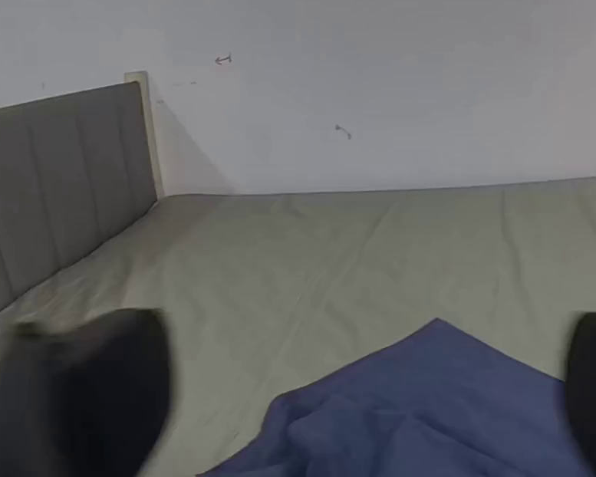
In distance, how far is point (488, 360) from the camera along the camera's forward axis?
1.708 feet

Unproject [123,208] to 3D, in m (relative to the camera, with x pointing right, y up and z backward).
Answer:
(-0.469, 0.061, -1.135)

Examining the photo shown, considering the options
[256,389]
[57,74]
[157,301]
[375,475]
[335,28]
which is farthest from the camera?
[57,74]

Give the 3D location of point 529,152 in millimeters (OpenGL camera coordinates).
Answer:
(642, 217, -1079)

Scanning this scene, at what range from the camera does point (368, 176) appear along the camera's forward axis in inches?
47.78

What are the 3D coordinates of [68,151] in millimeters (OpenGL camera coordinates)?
(-527, 165, -908)

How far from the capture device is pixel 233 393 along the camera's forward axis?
1.780 feet

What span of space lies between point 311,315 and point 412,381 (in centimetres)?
20.8

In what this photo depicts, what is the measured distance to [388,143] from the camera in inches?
45.69

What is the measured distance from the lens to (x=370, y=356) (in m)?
0.576

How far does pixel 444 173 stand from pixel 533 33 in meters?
0.464

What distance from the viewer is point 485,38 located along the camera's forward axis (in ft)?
3.200

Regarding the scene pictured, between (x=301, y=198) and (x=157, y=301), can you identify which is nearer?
(x=157, y=301)

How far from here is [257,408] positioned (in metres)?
0.515

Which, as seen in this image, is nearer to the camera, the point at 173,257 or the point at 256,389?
the point at 256,389

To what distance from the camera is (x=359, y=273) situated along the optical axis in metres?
0.789

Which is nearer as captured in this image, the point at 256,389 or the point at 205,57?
the point at 256,389

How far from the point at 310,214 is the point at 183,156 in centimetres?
48.5

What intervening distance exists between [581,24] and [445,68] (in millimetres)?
412

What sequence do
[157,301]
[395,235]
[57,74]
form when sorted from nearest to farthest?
[157,301] → [395,235] → [57,74]

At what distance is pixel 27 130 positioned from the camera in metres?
0.779

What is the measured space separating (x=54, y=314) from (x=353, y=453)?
22.39 inches

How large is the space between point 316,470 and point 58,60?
145.4 cm
